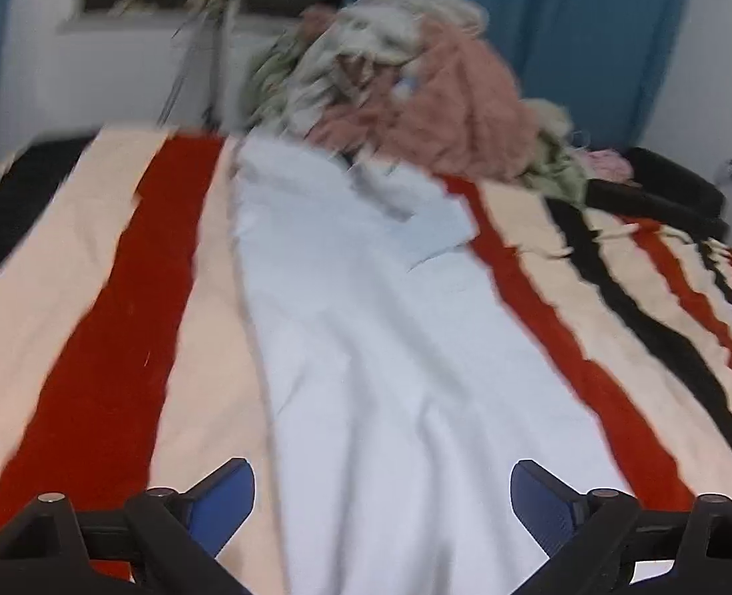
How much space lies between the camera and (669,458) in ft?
1.117

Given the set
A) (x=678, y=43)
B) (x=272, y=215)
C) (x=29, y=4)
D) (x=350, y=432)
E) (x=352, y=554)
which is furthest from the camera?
(x=678, y=43)

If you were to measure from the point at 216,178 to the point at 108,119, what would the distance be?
132.8 centimetres

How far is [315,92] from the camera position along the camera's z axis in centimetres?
129.3

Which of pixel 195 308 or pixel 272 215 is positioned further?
pixel 272 215

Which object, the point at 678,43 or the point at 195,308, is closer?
the point at 195,308

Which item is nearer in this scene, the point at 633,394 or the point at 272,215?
the point at 633,394

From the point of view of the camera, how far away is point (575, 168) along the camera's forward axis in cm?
144.5

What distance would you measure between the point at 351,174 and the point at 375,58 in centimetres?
74.7

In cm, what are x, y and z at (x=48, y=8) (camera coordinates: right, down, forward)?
(-114.9, -108.4, 129.6)

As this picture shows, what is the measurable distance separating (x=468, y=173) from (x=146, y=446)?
1215mm

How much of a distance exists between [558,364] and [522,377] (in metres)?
0.076

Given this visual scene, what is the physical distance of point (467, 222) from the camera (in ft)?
2.029

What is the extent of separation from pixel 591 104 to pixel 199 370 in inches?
82.63

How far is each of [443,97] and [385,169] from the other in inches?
23.60

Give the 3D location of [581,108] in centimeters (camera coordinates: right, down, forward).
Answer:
(90.5, -82.9, 187.7)

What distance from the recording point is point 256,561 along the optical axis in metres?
0.210

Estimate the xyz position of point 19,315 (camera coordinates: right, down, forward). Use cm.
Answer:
(-26.2, 0.6, 30.8)

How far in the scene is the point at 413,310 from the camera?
0.427 m

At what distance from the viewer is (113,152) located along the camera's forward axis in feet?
1.953

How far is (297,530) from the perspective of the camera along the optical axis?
22.6cm

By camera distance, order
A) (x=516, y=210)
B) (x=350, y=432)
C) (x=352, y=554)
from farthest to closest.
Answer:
(x=516, y=210) > (x=350, y=432) > (x=352, y=554)

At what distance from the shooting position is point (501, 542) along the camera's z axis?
0.230 m
